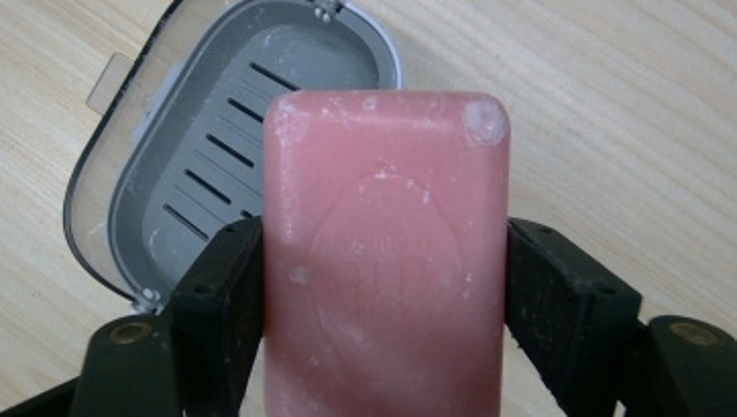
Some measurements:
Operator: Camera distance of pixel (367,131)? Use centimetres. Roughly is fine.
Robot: About 8cm
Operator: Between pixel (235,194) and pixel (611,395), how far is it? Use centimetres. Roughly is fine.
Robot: About 14cm
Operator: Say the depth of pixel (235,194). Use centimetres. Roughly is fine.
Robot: About 17cm
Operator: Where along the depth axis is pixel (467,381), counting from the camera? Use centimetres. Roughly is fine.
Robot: About 9cm
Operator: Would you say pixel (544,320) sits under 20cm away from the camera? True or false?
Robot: True
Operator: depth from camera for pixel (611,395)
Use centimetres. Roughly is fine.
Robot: About 7cm
